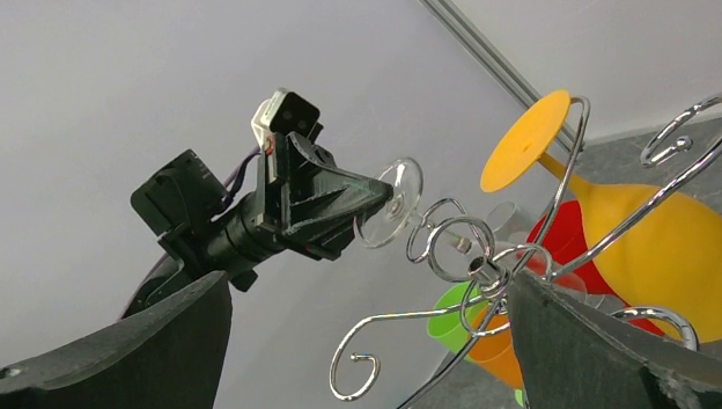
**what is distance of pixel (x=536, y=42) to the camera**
88.1 cm

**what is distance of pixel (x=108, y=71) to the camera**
79.5 cm

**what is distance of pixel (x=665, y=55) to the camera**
72.6 cm

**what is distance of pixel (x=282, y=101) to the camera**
45.4 cm

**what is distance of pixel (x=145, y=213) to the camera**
44.3 cm

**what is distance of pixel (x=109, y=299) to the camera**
78.4 cm

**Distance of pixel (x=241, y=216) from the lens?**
43.2 cm

